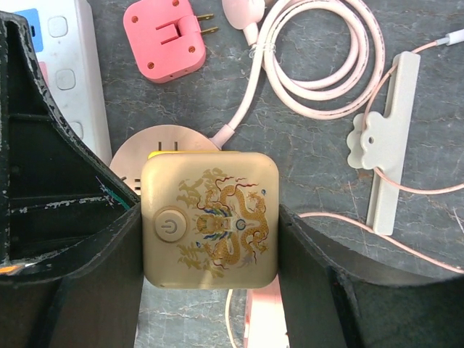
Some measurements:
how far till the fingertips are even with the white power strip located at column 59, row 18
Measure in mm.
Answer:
Roughly 168 millimetres.
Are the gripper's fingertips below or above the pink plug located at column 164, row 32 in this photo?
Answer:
In the photo, the gripper's fingertips are below the pink plug located at column 164, row 32.
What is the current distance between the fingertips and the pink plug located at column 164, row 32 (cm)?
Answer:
Around 17.2 centimetres to the pink plug located at column 164, row 32.
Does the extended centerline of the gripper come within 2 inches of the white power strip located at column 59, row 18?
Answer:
No
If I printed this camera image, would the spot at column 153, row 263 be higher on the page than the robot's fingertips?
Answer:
No.
